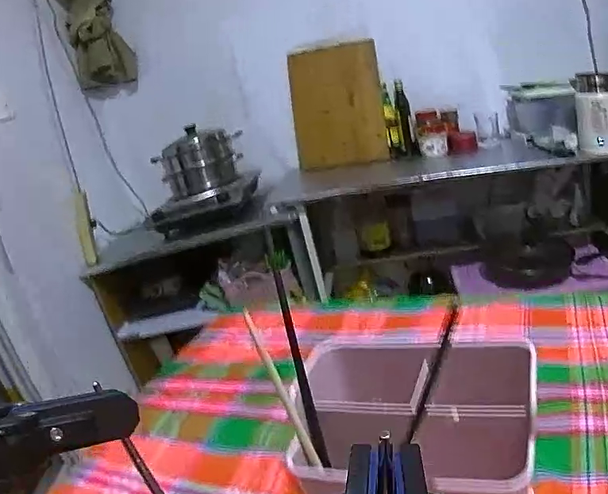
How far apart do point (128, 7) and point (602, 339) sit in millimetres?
1909

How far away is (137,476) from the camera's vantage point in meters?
0.453

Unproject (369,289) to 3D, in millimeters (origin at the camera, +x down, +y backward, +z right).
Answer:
(154, -1781, 240)

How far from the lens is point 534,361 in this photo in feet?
0.850

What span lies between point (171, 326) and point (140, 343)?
23.2 centimetres

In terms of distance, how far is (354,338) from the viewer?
2.050 ft

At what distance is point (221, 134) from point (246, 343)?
101.2 centimetres

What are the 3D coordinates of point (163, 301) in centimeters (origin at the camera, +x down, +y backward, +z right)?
(17.5, -164.8, -48.9)

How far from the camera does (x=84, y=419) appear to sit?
6.49 inches

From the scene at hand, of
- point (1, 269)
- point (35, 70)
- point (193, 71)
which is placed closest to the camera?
point (1, 269)

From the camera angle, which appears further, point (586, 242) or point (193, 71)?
point (193, 71)

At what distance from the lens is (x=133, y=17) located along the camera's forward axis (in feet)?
5.527

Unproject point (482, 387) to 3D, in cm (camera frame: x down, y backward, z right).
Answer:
(9.1, -29.8, 11.7)

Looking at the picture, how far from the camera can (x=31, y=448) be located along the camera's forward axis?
5.28 inches

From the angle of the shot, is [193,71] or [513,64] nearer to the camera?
[513,64]

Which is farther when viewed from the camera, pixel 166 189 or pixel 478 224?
pixel 166 189

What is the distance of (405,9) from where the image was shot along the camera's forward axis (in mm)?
1573

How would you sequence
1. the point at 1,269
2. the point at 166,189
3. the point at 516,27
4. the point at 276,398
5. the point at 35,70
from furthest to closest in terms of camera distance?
the point at 166,189, the point at 516,27, the point at 35,70, the point at 1,269, the point at 276,398

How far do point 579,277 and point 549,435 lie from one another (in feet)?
3.901

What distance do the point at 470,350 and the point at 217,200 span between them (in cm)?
122.6

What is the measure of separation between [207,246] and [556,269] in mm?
1121

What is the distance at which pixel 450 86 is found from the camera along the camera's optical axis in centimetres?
163.4

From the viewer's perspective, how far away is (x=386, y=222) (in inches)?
66.98
